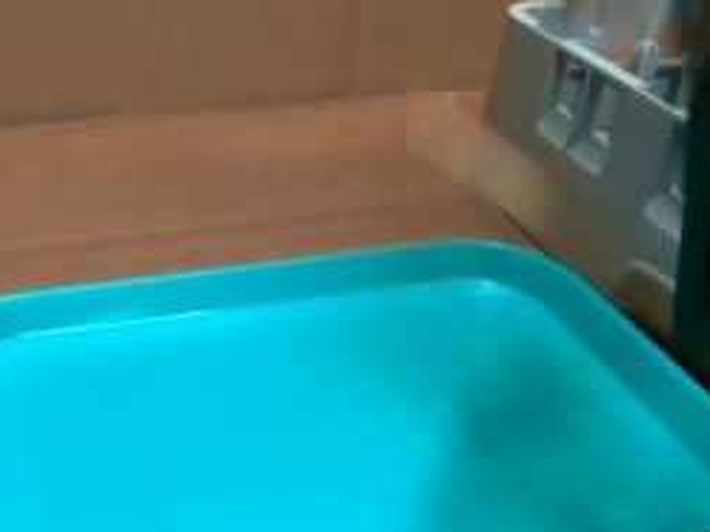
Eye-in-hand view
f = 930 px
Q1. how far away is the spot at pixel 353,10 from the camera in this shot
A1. ~63.8 centimetres

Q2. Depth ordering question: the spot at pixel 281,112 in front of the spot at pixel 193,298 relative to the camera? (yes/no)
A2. no

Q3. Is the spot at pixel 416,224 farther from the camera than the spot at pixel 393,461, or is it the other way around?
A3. the spot at pixel 416,224

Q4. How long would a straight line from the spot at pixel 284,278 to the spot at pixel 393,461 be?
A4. ~11.7 centimetres

